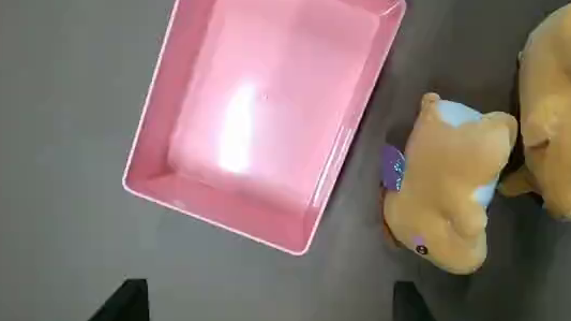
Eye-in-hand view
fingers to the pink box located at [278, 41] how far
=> 444 mm
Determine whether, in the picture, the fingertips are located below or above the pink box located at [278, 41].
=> below
